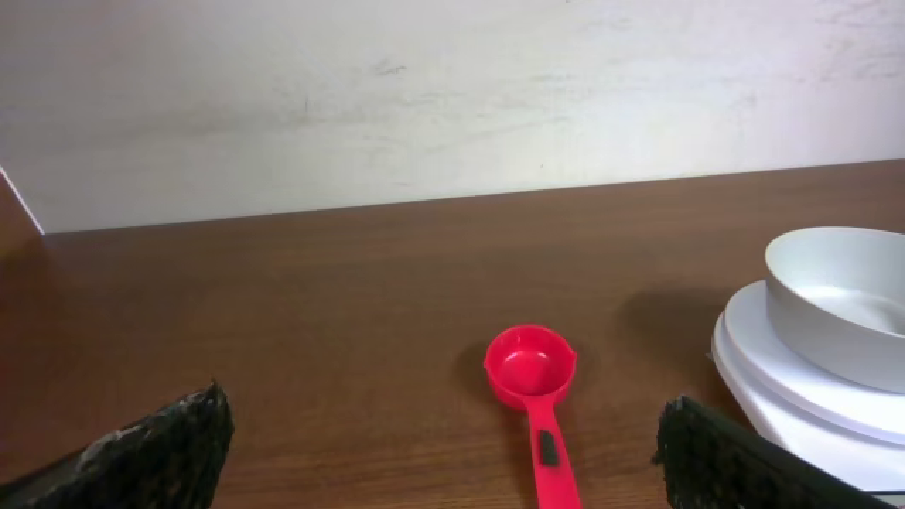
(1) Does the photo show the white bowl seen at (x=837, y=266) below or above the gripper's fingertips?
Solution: In the photo, the white bowl seen at (x=837, y=266) is above the gripper's fingertips.
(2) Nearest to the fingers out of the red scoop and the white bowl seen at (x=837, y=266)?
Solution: The red scoop sits closer.
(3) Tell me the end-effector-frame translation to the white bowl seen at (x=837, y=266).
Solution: Shift 263 mm right, 71 mm down and 205 mm forward.
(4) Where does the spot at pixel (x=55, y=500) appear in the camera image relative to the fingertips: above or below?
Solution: The spot at pixel (x=55, y=500) appears below the fingertips in the camera image.
